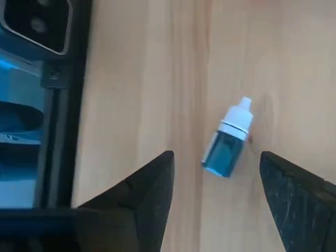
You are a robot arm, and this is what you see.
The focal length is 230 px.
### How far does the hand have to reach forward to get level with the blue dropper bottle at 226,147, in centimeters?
Roughly 2.0 centimeters

